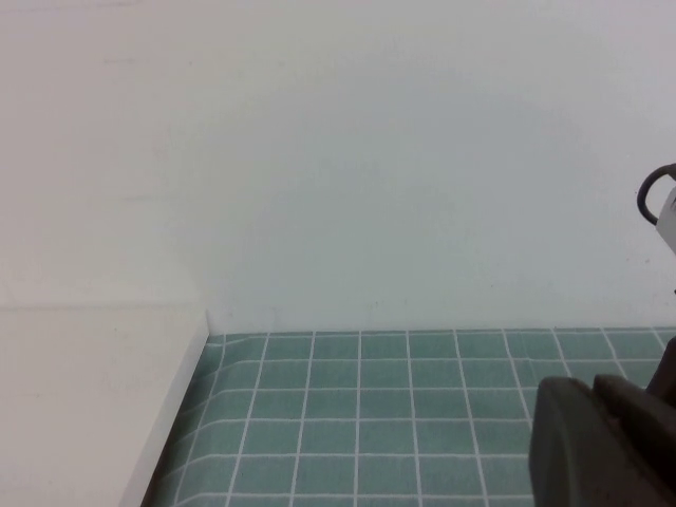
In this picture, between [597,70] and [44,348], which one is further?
[44,348]

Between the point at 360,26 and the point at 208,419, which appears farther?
the point at 208,419

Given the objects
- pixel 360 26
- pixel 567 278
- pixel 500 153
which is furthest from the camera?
pixel 567 278

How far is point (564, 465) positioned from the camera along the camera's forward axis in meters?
0.094

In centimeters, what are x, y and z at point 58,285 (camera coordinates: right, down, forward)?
(-30.8, 2.7, 71.0)

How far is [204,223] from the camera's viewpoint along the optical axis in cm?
66.4

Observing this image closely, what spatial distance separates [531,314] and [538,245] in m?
0.084

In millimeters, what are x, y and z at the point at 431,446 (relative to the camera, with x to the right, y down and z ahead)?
(79, 160, 557)

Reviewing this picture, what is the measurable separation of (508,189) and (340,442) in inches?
11.33

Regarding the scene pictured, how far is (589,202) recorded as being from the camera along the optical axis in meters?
0.630

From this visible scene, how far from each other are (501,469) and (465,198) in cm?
25.6

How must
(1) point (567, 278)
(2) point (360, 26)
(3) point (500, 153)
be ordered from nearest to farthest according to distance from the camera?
(2) point (360, 26)
(3) point (500, 153)
(1) point (567, 278)

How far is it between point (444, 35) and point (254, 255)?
288 millimetres

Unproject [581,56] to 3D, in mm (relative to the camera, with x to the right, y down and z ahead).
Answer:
(209, -178, 562)

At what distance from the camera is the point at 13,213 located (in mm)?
668

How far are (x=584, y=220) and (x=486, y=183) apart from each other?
107 mm

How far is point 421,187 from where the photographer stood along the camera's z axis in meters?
0.631

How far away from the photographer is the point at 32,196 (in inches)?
25.87

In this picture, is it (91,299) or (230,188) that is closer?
(230,188)

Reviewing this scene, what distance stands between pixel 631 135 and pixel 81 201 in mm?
535

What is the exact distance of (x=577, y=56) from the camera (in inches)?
22.13

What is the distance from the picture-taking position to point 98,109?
1.995ft

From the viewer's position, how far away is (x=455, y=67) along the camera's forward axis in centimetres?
57.1
